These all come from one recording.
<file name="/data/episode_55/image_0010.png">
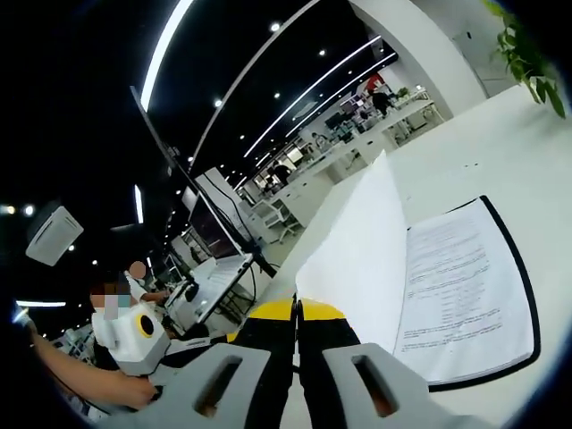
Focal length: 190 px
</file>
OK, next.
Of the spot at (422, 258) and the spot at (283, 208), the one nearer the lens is the spot at (422, 258).
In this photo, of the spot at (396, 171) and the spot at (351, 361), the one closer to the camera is the spot at (351, 361).
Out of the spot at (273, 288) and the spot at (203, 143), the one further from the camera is the spot at (203, 143).
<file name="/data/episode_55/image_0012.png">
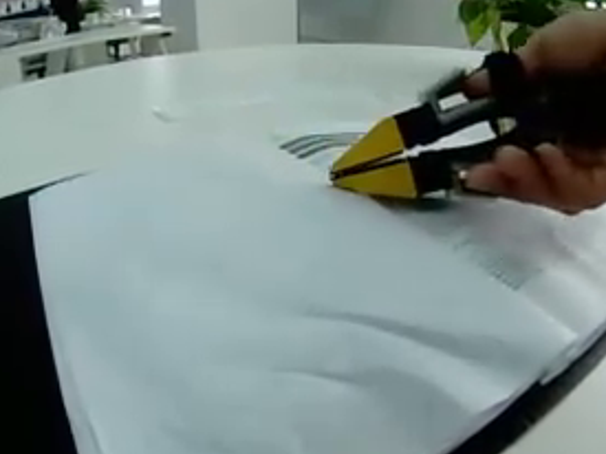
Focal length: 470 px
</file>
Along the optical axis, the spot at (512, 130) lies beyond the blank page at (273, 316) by 6.8 centimetres.
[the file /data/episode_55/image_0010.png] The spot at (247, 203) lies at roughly 397.5 centimetres from the camera.
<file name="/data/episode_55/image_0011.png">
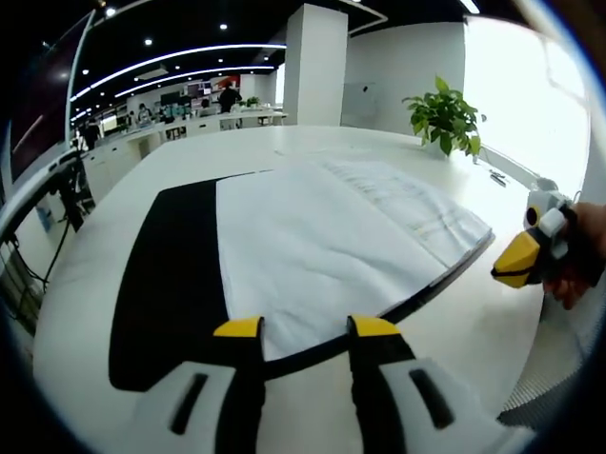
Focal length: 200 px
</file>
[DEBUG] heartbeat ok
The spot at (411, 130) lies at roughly 227.1 centimetres from the camera.
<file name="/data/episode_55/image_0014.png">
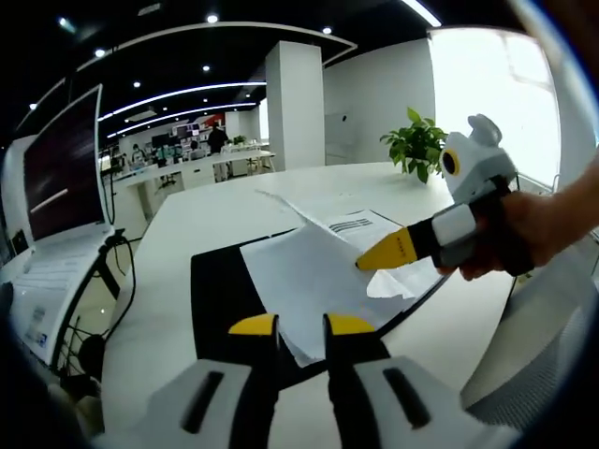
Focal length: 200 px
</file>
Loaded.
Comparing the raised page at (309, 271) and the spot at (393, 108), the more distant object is the spot at (393, 108).
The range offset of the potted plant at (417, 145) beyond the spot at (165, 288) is 47.5 centimetres.
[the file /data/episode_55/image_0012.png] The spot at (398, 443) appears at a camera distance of 13.2 centimetres.
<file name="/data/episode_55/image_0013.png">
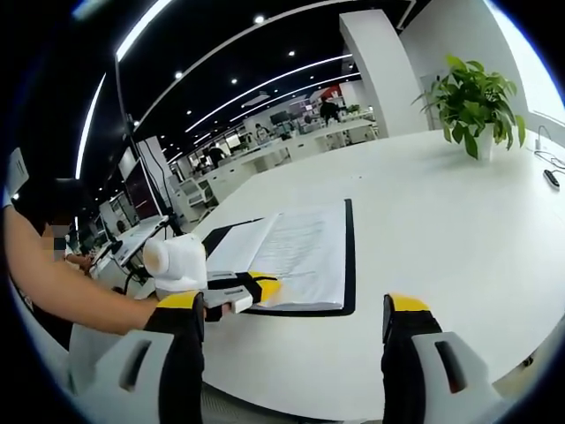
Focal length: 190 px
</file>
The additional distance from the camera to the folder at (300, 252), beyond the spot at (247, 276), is 6.8 centimetres.
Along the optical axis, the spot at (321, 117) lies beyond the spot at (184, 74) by 207.6 centimetres.
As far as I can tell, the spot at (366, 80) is 213.3 centimetres from the camera.
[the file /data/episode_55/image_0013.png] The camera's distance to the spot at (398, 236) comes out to 28.5 centimetres.
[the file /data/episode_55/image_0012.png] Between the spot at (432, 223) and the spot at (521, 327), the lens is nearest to the spot at (521, 327).
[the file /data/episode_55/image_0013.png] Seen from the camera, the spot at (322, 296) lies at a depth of 23.1 centimetres.
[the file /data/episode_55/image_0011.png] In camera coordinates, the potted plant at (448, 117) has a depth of 56.8 centimetres.
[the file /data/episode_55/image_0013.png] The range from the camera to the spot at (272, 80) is 418.4 centimetres.
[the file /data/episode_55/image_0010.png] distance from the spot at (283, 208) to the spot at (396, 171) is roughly 273.6 centimetres
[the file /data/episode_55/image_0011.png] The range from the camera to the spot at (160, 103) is 349.3 centimetres.
